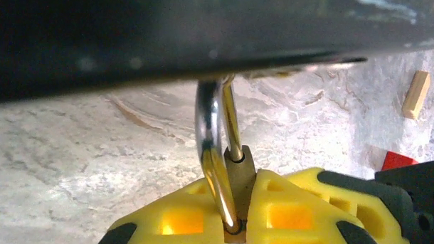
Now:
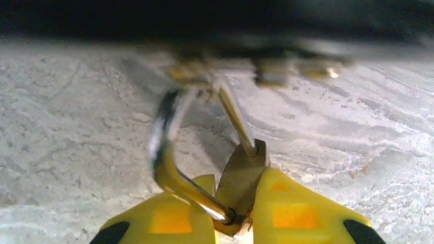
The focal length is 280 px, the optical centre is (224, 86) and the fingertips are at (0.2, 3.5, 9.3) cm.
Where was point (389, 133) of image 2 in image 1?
[260, 105]
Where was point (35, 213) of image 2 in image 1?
out of view
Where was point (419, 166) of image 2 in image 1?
[278, 133]
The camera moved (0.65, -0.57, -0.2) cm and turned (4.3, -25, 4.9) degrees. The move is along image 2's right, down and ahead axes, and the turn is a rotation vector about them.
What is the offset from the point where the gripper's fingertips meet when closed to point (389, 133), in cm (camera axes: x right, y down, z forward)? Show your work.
Same point in image 1: (260, 105)
Lens distortion: small, but there's too little parallax to triangulate reliably
Depth by eye ≈ 14.1 cm
Right of the camera = (x − centre x) × depth ÷ focal length = (389 − 224) × 14.1 ÷ 280 = 8.3 cm
Down from the camera = (y − centre y) × depth ÷ focal length = (133 − 86) × 14.1 ÷ 280 = 2.4 cm
Offset = (right, down, depth) − fingertips = (8.3, 2.4, 14.1) − (0.2, 3.5, 9.3) = (8.1, -1.1, 4.8) cm
Is that point where the fingertips would close? no
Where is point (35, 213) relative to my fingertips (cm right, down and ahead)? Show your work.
Same point in image 1: out of view, so can't triangulate
Depth by eye ≈ 9.3 cm
Right of the camera = (x − centre x) × depth ÷ focal length = (35 − 224) × 9.3 ÷ 280 = -6.3 cm
Down from the camera = (y − centre y) × depth ÷ focal length = (213 − 86) × 9.3 ÷ 280 = 4.2 cm
Offset = (right, down, depth) − fingertips = (-6.3, 4.2, 9.3) − (0.2, 3.5, 9.3) = (-6.5, 0.7, 0.0) cm
Is that point where the fingertips would close? no
